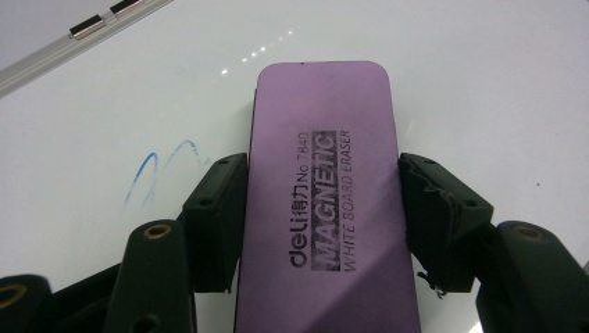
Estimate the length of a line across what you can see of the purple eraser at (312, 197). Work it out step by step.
Real size ~ 4.3 cm
Edges: (247, 197), (400, 197)
Apparent size = 400 - 247 = 153 px
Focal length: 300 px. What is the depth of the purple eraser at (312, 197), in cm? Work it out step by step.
Depth = focal length * real size / apparent size = 300 * 4.3 / 153 = 8.4 cm
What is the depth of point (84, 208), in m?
0.13
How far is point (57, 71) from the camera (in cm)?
16.2
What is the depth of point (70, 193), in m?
0.13
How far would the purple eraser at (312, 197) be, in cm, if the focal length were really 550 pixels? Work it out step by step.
Depth = focal length * real size / apparent size = 550 * 4.3 / 153 = 15.5 cm
